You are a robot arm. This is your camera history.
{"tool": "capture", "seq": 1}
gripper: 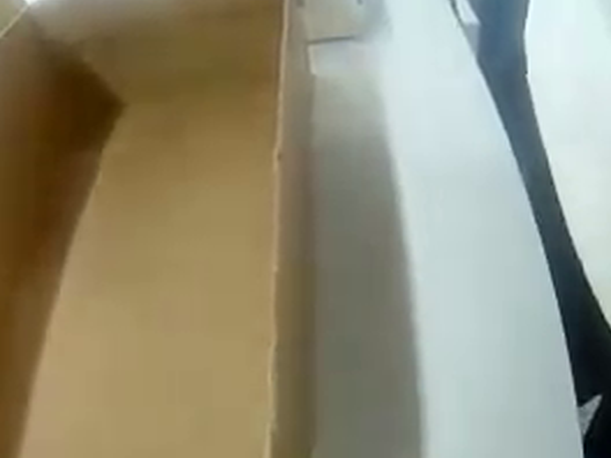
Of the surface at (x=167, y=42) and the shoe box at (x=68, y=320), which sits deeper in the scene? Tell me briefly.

I think the surface at (x=167, y=42).

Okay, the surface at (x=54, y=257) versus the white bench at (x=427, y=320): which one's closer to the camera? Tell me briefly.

The white bench at (x=427, y=320) is in front.

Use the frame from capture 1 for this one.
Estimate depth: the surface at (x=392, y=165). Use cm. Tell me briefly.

About 23.2 cm from the camera.

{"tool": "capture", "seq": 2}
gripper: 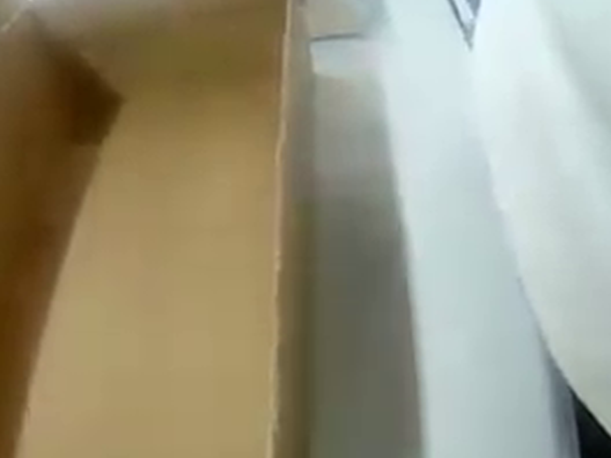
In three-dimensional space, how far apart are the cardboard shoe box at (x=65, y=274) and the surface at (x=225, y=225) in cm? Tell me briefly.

Straight line: 7.9 cm.

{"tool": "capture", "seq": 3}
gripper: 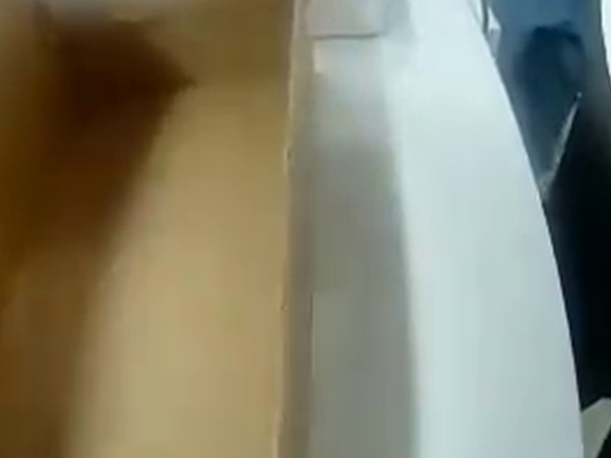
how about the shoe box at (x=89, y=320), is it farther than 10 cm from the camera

Yes

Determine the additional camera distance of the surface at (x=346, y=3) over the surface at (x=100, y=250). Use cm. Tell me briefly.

It's 8.4 cm deeper.

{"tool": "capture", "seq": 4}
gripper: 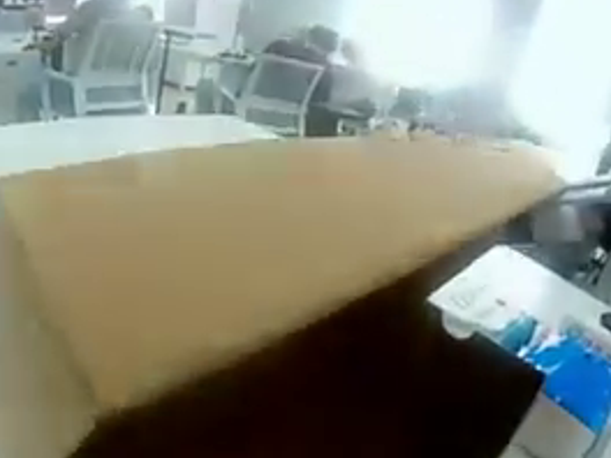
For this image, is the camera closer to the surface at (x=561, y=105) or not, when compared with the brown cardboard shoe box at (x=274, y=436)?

No

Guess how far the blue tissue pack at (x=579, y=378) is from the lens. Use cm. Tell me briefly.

It's about 36.2 cm away.

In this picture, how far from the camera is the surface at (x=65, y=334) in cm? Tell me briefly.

Roughly 6.4 cm.

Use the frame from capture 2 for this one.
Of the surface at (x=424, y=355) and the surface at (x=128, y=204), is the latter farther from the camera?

Yes

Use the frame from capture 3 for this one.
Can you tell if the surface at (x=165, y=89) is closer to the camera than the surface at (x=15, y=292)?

No

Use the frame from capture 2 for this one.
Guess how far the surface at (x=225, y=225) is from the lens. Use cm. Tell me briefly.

It's roughly 21.6 cm from the lens.

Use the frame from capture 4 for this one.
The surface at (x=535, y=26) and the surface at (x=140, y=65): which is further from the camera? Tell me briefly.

My answer is the surface at (x=535, y=26).

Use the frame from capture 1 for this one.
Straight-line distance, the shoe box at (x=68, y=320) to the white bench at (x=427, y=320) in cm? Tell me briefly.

Straight line: 15.2 cm.

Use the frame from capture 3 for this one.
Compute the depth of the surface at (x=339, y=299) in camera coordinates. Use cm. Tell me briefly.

It's roughly 19.1 cm from the lens.

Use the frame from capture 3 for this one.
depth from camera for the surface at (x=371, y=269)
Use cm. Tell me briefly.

About 19.8 cm from the camera.

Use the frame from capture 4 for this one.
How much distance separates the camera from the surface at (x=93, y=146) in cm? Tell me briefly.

Somewhere near 83.4 cm.

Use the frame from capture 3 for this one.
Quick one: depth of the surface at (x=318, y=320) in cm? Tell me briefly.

Close to 18.6 cm.

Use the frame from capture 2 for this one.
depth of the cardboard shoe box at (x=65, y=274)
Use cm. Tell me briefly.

20.7 cm or so.

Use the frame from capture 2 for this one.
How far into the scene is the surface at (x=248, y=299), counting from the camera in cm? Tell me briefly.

It's 19.1 cm away.

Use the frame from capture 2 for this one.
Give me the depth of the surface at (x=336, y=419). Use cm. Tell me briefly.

I'd estimate 16.1 cm.

